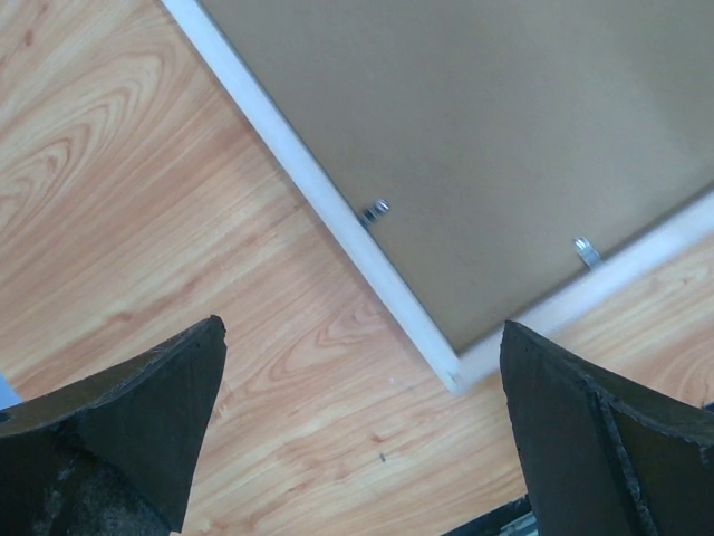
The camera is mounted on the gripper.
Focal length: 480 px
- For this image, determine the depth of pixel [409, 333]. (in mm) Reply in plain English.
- In this image, the depth of pixel [409, 333] is roughly 304 mm.
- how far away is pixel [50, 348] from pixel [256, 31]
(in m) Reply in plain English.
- The estimated distance from pixel [50, 348] to pixel [256, 31] is 0.267 m.
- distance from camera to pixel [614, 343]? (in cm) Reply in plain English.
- The range from the camera to pixel [614, 343] is 30.3 cm.
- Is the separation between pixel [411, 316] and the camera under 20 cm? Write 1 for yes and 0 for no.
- 0
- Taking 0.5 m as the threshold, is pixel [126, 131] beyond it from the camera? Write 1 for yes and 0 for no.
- 0
